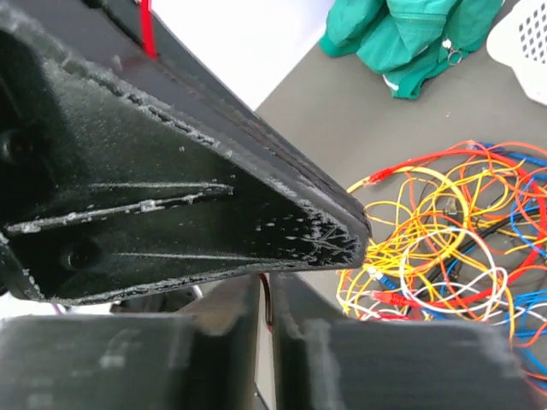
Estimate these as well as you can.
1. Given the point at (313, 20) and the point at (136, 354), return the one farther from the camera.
point at (313, 20)
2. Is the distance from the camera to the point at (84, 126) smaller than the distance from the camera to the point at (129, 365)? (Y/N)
N.
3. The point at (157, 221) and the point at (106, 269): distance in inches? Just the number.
0.9
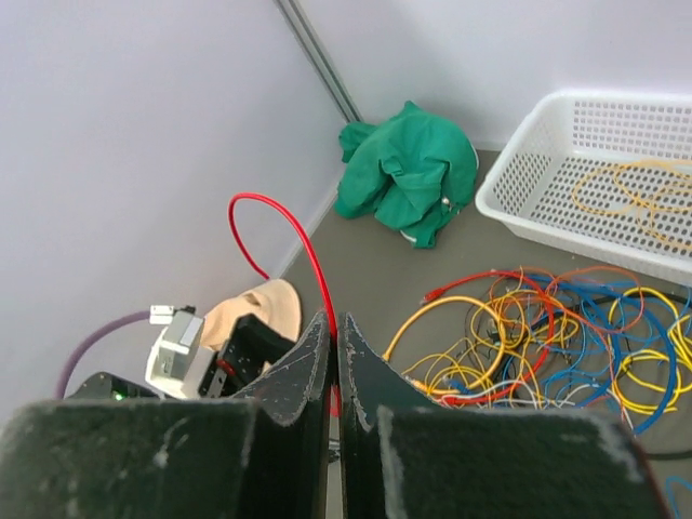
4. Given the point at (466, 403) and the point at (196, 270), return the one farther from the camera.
point at (196, 270)
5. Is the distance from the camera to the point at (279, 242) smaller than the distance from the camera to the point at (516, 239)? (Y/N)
N.
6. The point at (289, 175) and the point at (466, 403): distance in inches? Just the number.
23.7
